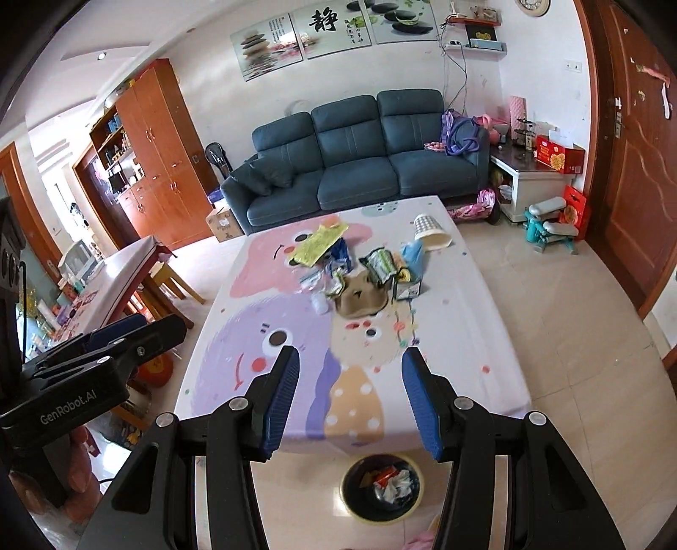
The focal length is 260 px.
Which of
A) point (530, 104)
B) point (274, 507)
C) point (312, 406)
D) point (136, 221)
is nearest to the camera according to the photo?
point (312, 406)

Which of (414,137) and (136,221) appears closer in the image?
(414,137)

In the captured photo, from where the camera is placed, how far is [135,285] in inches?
41.01

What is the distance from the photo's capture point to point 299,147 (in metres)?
2.123

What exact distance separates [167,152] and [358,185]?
2.112 meters

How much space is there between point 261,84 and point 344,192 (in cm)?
158.1

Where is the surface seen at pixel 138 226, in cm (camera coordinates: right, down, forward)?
(-284.4, -84.5, 254.8)

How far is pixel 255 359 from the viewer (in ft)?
1.594

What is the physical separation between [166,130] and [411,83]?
2.523m

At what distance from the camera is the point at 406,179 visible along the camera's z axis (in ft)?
5.712

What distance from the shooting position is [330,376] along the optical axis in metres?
0.428

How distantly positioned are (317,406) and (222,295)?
44.8 centimetres

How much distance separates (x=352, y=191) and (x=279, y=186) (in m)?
0.635

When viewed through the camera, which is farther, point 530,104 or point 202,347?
point 530,104

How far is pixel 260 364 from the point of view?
47.6cm

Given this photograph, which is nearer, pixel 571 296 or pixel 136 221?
pixel 571 296

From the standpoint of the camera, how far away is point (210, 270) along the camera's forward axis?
2.121 metres

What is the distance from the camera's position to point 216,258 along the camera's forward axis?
7.368 feet

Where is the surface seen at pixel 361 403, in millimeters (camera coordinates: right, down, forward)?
(17, 179, 379)

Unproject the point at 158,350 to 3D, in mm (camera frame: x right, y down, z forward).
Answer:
(-110, 35, 116)

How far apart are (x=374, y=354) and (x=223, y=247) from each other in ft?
7.886

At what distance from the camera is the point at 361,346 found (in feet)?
1.501

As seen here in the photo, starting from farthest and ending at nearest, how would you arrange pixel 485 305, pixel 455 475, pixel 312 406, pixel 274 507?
pixel 274 507, pixel 485 305, pixel 312 406, pixel 455 475
